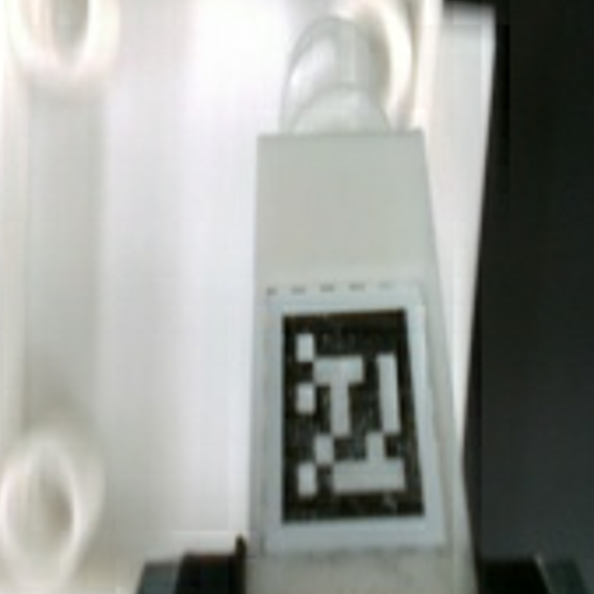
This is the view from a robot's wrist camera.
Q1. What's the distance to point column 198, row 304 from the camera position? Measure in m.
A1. around 0.234m

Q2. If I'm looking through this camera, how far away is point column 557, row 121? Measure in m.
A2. around 0.232m

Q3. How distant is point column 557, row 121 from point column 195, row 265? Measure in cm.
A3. around 15.6cm

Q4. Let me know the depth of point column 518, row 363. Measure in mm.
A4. around 237mm

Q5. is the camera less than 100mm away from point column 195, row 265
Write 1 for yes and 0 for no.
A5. 0

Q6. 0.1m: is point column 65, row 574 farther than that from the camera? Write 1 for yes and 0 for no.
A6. 1

